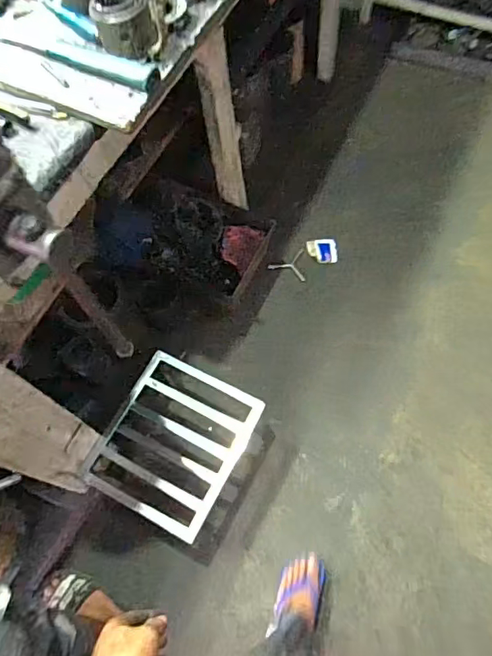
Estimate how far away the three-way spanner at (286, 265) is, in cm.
158.9
